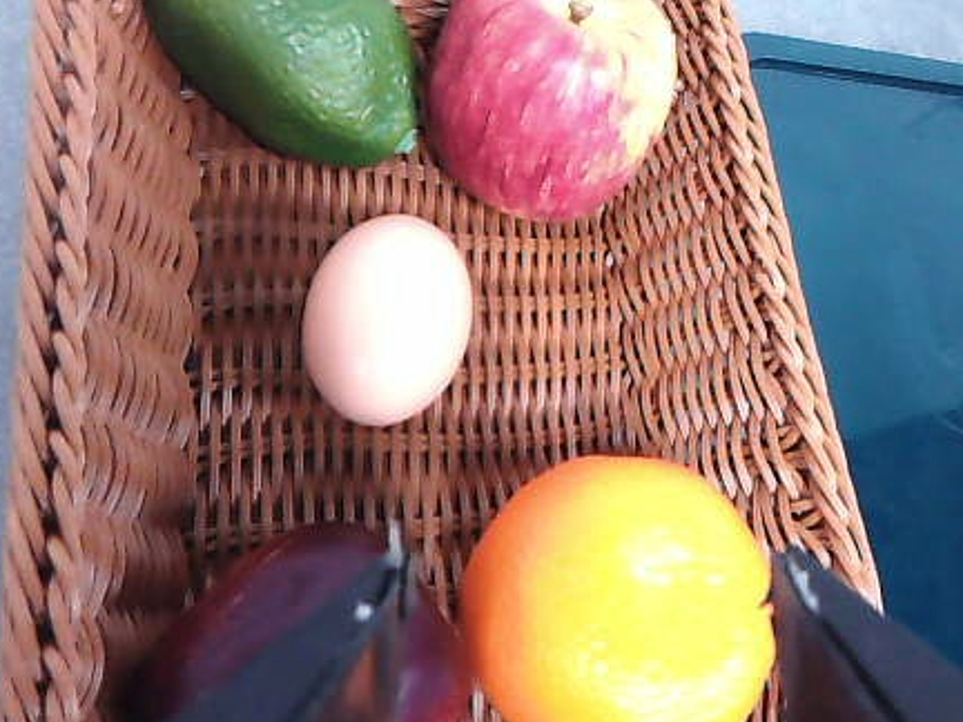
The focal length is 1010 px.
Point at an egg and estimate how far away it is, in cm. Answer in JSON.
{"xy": [388, 317], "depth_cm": 25.5}
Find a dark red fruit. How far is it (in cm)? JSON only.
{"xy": [257, 607], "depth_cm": 20.3}
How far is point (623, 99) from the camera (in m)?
0.28
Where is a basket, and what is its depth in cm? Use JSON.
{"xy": [108, 250], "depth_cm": 23.2}
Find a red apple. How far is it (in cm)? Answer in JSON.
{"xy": [547, 81], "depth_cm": 27.0}
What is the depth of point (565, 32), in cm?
27.2
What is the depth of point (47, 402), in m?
0.21
